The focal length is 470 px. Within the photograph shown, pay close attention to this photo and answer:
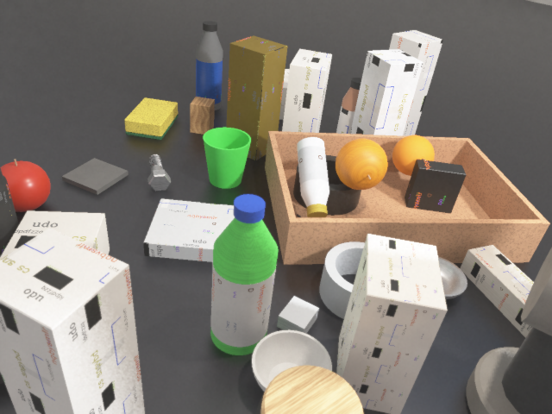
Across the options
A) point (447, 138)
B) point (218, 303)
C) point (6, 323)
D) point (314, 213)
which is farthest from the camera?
point (447, 138)

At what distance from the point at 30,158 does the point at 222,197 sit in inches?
13.54

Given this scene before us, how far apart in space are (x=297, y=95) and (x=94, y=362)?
62.9 cm

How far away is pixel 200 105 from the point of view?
0.92 m

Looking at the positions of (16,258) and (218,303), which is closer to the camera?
(16,258)

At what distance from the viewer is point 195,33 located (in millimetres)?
1498

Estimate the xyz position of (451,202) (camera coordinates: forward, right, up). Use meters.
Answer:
(0.790, 0.293, 0.008)

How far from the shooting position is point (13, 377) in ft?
1.19

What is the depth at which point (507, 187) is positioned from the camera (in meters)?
0.76

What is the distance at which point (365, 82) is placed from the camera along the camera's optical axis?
857 mm

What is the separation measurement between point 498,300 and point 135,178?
0.58m

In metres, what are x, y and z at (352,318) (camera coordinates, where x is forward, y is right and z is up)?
(0.473, 0.076, -0.112)

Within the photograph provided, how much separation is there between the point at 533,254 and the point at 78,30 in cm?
133.2

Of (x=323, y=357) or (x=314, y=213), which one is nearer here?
(x=323, y=357)

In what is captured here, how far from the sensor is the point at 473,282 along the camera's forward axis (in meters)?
0.67

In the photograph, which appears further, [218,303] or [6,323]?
[218,303]

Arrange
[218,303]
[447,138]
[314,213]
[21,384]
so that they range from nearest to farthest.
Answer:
[21,384]
[218,303]
[314,213]
[447,138]

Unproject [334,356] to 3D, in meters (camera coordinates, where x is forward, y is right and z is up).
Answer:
(0.545, 0.067, -0.172)

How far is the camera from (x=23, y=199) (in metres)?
0.66

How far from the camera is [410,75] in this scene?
81.7 centimetres

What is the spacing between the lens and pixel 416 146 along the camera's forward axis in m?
0.79

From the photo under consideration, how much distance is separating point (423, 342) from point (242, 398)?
19.5 centimetres
